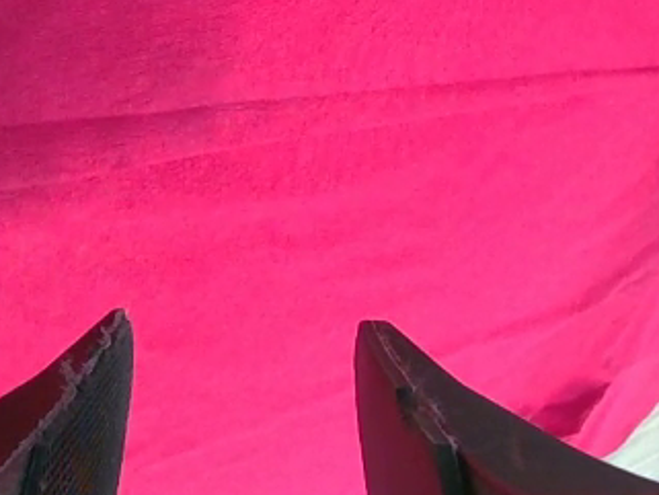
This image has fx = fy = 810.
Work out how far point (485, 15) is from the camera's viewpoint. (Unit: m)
0.221 m

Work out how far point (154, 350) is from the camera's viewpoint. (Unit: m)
0.219 m

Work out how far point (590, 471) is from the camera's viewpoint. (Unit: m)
0.079 m

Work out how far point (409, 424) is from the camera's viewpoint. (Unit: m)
0.096 m

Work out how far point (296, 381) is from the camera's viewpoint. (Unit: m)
0.273 m

